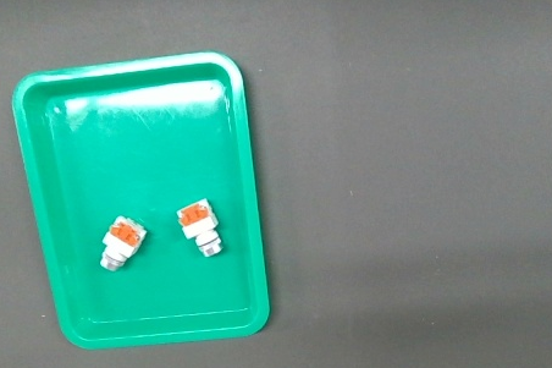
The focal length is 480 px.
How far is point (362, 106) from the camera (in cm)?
54.6
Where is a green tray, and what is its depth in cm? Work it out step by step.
Pixel: (134, 139)
Edges: (124, 63), (158, 343)
Size in the image = sqrt((158 - 124)^2 + (343 - 63)^2) = 282 px
Real size ≈ 33.3 cm
Depth = focal length * real size / size in the image = 480 * 33.3 / 282 = 56.7 cm
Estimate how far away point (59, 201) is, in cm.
57.9
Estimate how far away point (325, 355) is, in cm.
61.6
